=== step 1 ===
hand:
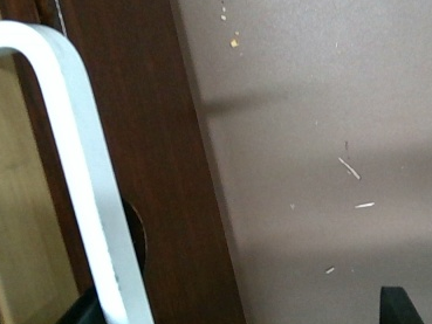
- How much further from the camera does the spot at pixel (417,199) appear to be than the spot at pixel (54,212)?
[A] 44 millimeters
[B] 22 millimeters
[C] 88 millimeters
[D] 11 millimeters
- C
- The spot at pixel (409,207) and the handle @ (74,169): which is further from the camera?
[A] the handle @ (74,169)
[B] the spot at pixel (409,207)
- B
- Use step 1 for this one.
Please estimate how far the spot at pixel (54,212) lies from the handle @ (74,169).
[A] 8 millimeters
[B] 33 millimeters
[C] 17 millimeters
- B
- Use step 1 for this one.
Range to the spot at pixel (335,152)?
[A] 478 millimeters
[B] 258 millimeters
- B
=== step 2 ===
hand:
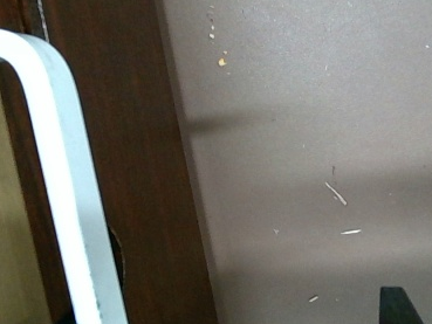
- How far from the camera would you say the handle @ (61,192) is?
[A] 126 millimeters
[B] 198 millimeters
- A
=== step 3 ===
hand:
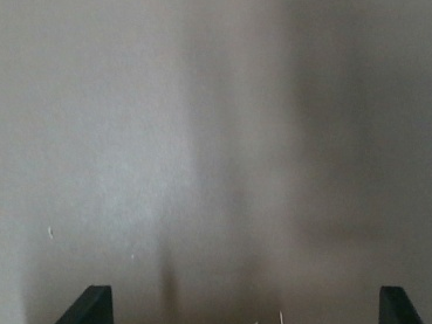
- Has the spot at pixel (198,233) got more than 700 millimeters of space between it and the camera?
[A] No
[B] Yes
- A
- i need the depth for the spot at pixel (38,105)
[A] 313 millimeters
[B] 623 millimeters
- A
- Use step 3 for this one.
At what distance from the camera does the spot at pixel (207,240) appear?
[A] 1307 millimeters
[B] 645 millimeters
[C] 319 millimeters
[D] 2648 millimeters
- C
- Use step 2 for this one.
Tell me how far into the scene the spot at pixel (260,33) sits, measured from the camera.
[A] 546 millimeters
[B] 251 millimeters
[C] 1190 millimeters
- B
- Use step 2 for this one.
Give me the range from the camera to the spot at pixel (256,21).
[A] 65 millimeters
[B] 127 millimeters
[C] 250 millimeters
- C
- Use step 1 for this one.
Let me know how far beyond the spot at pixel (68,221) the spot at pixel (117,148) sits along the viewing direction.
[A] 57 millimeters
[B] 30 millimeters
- B
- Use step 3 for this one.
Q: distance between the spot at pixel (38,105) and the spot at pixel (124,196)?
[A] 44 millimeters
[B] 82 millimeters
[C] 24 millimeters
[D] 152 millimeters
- B
